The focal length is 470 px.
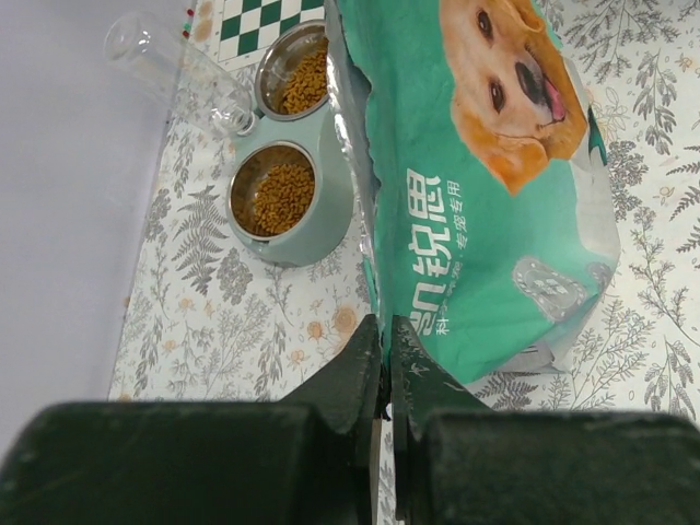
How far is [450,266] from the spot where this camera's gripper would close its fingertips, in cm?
4.2

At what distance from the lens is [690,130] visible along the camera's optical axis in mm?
397

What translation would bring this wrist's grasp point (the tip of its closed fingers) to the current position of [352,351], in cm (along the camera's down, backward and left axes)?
(0.1, 3.7, 1.1)

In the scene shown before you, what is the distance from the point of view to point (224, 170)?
669mm

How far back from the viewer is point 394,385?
91mm

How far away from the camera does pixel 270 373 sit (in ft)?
1.821

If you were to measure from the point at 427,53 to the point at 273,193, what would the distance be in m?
0.417

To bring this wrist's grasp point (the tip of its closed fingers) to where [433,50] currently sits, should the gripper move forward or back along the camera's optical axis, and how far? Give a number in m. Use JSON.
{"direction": "forward", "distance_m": 0.032}

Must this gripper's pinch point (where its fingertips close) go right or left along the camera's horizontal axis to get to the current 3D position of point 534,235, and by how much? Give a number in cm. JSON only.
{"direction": "right", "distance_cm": 7.7}

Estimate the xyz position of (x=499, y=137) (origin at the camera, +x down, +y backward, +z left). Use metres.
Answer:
(-0.055, -0.203, -0.066)

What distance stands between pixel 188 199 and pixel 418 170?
579 mm

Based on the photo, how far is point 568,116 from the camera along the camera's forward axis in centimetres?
24.1

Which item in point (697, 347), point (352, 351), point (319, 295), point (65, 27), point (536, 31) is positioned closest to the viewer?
point (352, 351)

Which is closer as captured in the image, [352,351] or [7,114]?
[352,351]

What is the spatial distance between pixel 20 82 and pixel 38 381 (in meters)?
0.365

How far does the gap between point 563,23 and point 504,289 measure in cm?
41.5

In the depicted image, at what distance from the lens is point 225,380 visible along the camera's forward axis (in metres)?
0.584

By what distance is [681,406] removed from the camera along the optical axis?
355mm

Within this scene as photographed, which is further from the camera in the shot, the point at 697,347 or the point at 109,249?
the point at 109,249

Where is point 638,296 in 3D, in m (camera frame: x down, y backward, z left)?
(0.030, -0.388, -0.252)

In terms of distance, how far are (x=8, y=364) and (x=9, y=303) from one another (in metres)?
0.072

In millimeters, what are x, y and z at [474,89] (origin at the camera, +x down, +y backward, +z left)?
(-73, -195, -53)

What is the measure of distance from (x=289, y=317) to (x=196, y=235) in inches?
7.93

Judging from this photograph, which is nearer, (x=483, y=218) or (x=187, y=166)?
(x=483, y=218)

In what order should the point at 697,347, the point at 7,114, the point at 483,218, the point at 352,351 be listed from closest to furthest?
the point at 352,351, the point at 483,218, the point at 697,347, the point at 7,114

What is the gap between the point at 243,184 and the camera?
1.922 ft

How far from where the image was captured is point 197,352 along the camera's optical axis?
0.617 meters
